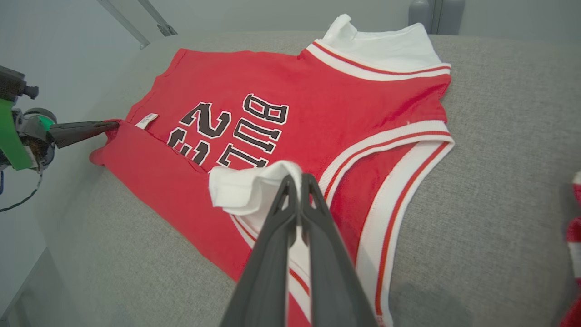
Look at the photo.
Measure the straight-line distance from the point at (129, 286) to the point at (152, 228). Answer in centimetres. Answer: Straight line: 5.7 centimetres.
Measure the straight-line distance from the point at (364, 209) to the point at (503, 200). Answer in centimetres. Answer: Straight line: 8.5 centimetres.
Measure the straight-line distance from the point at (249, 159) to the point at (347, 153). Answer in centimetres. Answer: Straight line: 9.4 centimetres.
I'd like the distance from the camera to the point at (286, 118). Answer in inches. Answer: The camera is 9.0 inches from the point at (286, 118).
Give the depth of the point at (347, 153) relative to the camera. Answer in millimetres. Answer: 186 millimetres or so.
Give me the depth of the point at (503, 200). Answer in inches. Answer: Looks like 5.4 inches.
